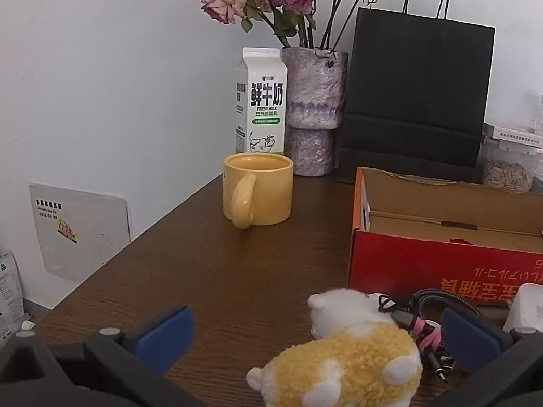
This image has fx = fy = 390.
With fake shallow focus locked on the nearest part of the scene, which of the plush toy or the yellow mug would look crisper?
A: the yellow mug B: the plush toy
B

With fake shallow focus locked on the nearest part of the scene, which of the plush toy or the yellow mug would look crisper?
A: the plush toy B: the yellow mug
A

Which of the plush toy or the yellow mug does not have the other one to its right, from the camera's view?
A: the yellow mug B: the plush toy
B

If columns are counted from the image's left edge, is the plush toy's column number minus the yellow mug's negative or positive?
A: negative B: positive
B

